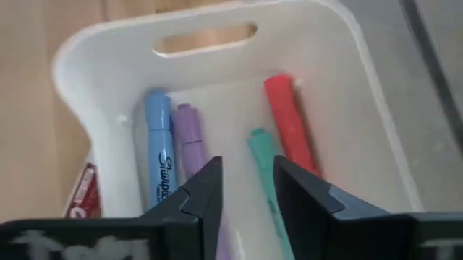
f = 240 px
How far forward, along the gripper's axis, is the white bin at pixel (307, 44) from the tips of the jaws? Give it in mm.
~52mm.
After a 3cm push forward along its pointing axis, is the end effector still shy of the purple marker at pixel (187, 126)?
Yes.
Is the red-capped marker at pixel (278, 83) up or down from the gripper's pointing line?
Up.
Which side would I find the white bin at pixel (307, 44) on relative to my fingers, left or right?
Right.
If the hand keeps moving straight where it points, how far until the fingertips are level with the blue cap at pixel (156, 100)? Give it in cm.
~5.7cm.
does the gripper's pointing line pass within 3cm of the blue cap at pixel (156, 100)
No.
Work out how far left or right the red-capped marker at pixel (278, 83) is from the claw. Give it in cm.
Right by 2.3cm.
